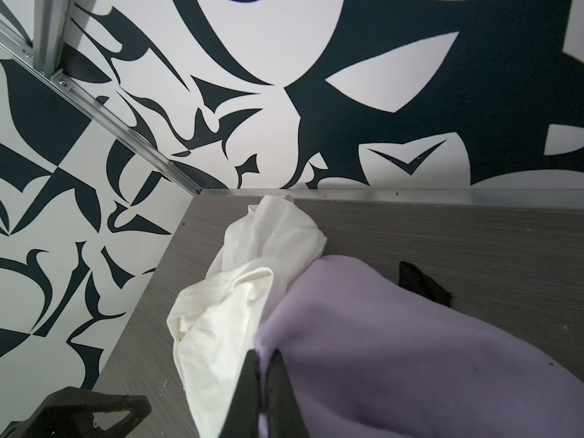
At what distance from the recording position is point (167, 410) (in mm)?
376

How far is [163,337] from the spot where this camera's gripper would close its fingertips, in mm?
482

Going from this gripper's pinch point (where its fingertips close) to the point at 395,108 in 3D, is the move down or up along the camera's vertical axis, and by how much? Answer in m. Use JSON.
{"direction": "up", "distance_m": 0.164}

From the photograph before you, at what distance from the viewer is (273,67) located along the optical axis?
0.962ft

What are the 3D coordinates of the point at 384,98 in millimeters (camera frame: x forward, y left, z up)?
(278, -97, 121)

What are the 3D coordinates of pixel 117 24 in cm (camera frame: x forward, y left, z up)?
(31.2, 24.0, 25.0)

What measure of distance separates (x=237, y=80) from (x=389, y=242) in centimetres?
28.5

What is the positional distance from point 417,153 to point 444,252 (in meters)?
0.11

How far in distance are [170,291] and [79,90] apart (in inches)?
18.35

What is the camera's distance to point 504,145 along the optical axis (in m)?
0.27

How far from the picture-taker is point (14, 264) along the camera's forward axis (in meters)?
0.45

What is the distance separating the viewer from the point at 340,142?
355 mm

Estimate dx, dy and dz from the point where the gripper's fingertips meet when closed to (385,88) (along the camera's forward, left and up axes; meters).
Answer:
(0.175, -0.107, 0.178)

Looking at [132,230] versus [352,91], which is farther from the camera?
[132,230]

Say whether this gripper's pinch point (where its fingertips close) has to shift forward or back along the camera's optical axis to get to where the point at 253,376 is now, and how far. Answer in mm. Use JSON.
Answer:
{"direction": "back", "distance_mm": 18}

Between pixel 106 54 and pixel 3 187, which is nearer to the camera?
pixel 106 54

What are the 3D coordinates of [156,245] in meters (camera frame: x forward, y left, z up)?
(0.675, 0.399, -0.073)

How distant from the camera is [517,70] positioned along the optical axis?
0.22m

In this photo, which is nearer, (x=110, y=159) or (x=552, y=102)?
(x=552, y=102)

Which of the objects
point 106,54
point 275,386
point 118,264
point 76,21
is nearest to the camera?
point 275,386

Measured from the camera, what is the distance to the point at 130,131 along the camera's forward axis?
582mm

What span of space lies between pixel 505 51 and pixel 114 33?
45.5 centimetres

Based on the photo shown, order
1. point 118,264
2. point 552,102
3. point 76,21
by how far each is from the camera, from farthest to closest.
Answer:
point 118,264 > point 76,21 > point 552,102

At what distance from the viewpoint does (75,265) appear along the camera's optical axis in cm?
53.1

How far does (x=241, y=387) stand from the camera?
7.0 centimetres

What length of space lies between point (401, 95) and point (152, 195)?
2.108 ft

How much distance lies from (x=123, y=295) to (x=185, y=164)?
375 millimetres
